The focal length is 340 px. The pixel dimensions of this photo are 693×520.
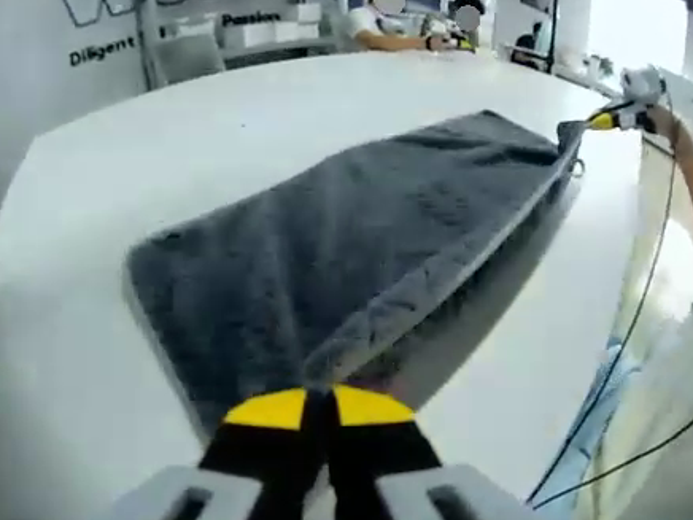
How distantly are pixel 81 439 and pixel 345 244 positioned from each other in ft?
0.866

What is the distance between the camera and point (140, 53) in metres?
1.789

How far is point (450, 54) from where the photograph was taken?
145.6cm

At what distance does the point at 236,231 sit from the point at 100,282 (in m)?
0.145

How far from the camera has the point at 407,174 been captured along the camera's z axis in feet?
1.243

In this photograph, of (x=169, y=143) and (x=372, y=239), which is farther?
(x=169, y=143)

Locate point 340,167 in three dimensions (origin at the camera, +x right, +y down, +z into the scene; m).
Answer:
(-0.006, -0.108, 0.383)

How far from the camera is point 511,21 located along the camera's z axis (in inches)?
156.99

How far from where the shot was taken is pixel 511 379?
0.204 m

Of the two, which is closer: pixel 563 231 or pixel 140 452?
pixel 140 452

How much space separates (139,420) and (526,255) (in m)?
0.355

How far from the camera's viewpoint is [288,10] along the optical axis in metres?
2.071

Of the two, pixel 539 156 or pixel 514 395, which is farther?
pixel 539 156

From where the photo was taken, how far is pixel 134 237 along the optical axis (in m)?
0.302

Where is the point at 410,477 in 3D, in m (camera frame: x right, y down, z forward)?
(0.015, 0.051, 0.064)

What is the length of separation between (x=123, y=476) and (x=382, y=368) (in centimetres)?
18.7

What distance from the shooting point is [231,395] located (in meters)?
0.186

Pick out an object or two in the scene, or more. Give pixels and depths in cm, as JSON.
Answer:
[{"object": "grey textured towel", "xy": [358, 226], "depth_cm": 30.3}, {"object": "white table", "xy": [72, 267], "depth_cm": 26.4}]
